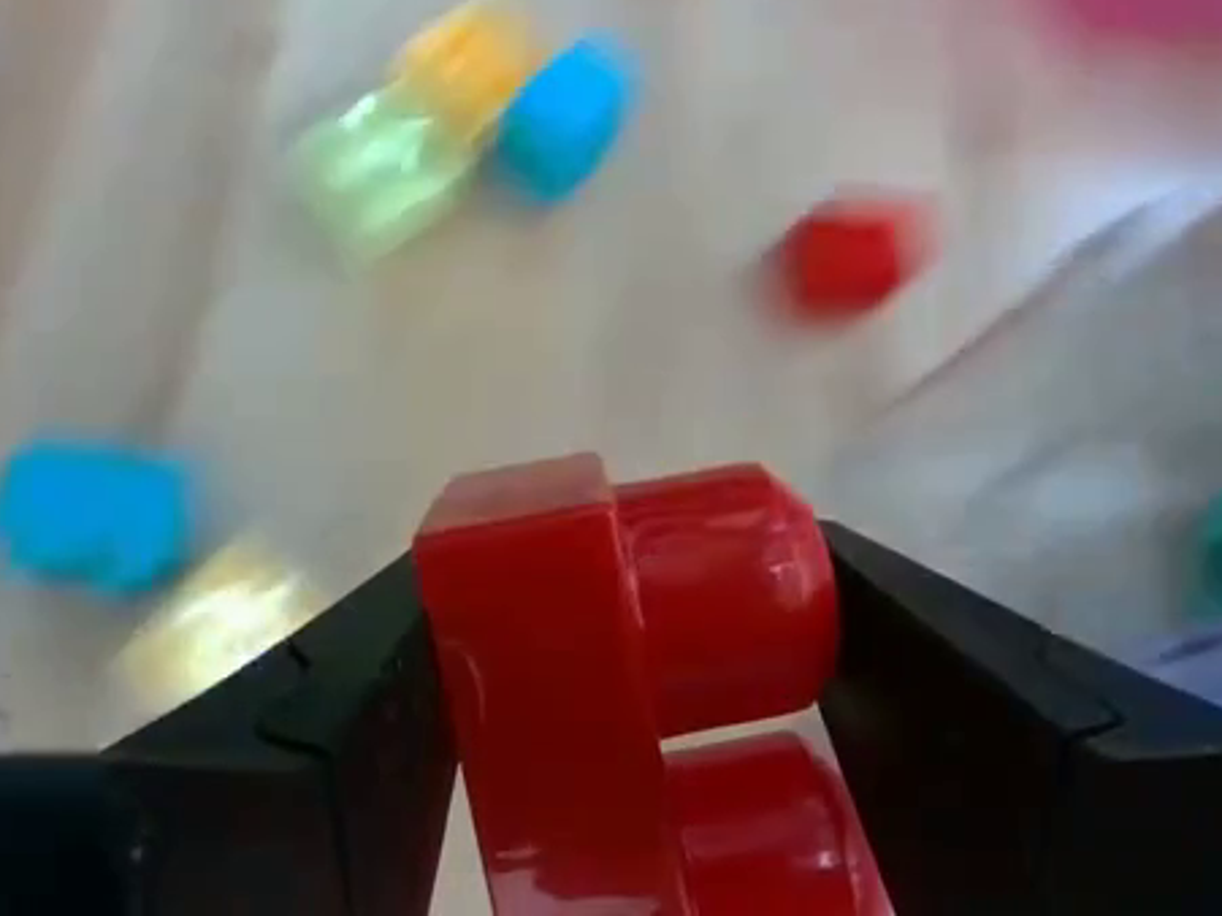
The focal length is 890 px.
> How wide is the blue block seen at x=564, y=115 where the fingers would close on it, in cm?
It measures about 2.7 cm.
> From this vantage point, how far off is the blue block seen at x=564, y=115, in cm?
The blue block seen at x=564, y=115 sits about 23.3 cm away.
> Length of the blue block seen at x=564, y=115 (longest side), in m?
Roughly 0.044 m.
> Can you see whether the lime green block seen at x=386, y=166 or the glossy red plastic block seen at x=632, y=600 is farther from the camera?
The lime green block sits farther back.
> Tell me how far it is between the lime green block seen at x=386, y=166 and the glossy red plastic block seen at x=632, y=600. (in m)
Straight line: 0.174 m.
